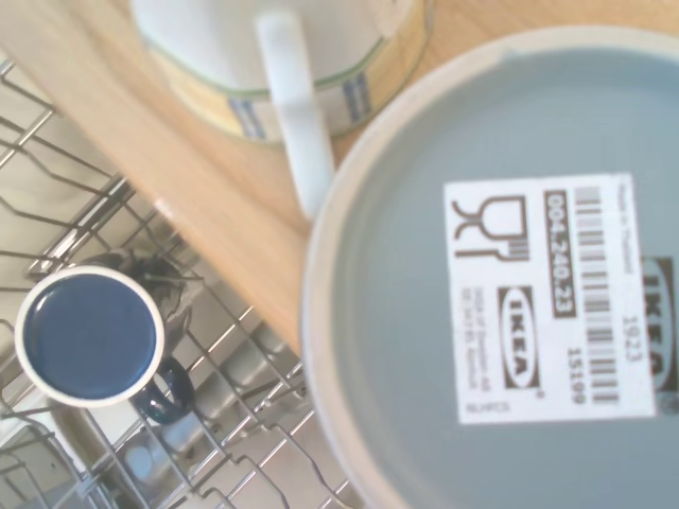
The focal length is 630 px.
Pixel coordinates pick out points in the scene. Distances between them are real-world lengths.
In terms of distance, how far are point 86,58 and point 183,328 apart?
0.296m

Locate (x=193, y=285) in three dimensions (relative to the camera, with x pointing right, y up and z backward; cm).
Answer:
(-11.4, -2.0, -46.6)

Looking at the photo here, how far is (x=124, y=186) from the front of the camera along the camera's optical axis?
469 mm

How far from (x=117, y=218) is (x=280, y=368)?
168 mm

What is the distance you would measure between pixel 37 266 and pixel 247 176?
0.352 meters

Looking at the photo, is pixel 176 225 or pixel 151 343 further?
pixel 151 343

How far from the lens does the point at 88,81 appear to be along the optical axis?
0.184 meters

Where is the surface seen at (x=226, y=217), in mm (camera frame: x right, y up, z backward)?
(-34, 11, -178)

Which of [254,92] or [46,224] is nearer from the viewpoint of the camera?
[254,92]

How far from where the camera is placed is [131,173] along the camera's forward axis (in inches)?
7.13

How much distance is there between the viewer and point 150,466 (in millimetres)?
454

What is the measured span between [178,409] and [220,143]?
0.274 m

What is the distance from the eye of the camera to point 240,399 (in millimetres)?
445

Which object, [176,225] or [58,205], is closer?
[176,225]

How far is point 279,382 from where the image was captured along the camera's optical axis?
449 mm

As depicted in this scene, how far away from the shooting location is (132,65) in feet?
0.604

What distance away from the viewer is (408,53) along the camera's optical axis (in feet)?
0.550
